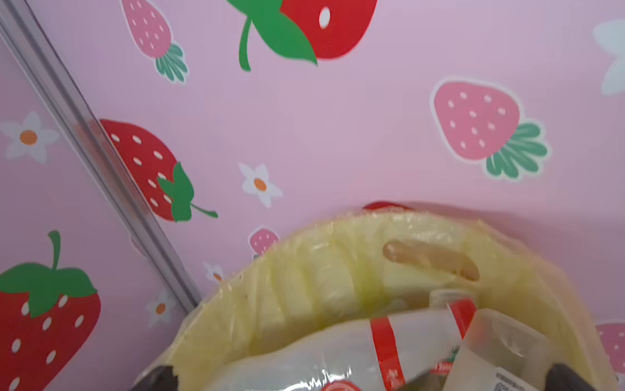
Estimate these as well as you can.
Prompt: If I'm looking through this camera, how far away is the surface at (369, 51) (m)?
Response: 0.295 meters

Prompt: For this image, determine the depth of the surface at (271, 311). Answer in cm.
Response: 34.4 centimeters

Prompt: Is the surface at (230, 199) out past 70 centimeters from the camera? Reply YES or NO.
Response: NO

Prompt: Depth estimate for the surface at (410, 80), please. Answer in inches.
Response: 11.4 inches

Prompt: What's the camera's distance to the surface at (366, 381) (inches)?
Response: 10.2 inches

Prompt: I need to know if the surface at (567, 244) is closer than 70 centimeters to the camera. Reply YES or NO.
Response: YES

